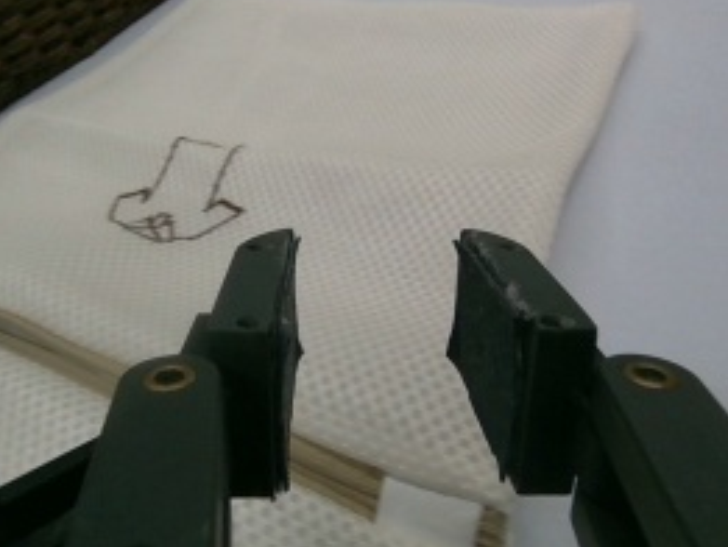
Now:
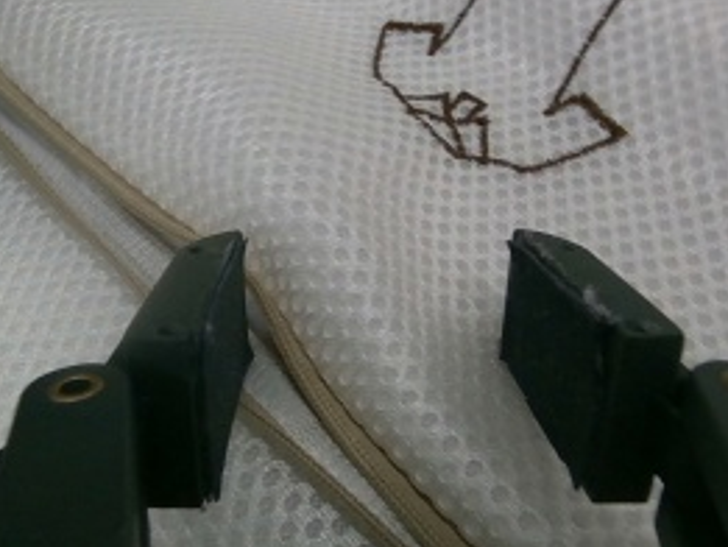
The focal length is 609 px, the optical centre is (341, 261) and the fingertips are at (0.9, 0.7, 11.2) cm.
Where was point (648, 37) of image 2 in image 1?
[247, 167]
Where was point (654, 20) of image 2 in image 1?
[249, 160]
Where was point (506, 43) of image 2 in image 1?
[181, 187]
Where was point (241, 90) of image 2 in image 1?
[42, 252]
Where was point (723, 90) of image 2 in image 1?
[292, 180]
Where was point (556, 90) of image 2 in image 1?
[207, 200]
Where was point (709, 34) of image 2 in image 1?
[280, 159]
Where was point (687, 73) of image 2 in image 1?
[271, 178]
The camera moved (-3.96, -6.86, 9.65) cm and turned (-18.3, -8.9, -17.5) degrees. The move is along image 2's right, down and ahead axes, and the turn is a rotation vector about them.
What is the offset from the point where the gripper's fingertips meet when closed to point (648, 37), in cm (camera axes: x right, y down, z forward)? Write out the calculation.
In image 1: (247, 167)
Lens distortion: small
Without the rotation = (247, 167) rotated by (18.3, 8.9, 17.5) degrees = (404, -58)
Shift in x = 404 - 648 = -244 px
Pixels from centre = 404 - 341 = 63 px
Depth = (focal length × move right - pixels from centre × move ahead) / shift = (609 × (-3.96) - 63 × 9.65) / (-244) = (-2411.64 - 607.95) / (-244) = -3019.59 / (-244) = 12.4 cm
Right of the camera = (x - centre x) × depth / focal length = (648 - 341) × 12.4 / 609 = 6.3 cm
Down from the camera = (y - centre y) × depth / focal length = (37 - 261) × 12.4 / 609 = -4.6 cm
From the fingertips = (right, down, depth) - fingertips = (6.3, -4.6, 12.4) - (0.9, 0.7, 11.2) = (5.4, -5.3, 1.2) cm
Is that point where the fingertips would close? no
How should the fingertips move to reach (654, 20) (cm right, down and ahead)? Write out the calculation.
In image 1: (249, 160)
Lens distortion: small
Without the rotation = (249, 160) rotated by (18.3, 8.9, 17.5) degrees = (409, -66)
Shift in x = 409 - 654 = -245 px
Pixels from centre = 409 - 341 = 68 px
Depth = (focal length × move right - pixels from centre × move ahead) / shift = (609 × (-3.96) - 68 × 9.65) / (-245) = (-2411.64 - 656.2) / (-245) = -3067.84 / (-245) = 12.5 cm
Right of the camera = (x - centre x) × depth / focal length = (654 - 341) × 12.5 / 609 = 6.4 cm
Down from the camera = (y - centre y) × depth / focal length = (20 - 261) × 12.5 / 609 = -4.9 cm
From the fingertips = (right, down, depth) - fingertips = (6.4, -4.9, 12.5) - (0.9, 0.7, 11.2) = (5.5, -5.6, 1.3) cm
Is that point where the fingertips would close? no
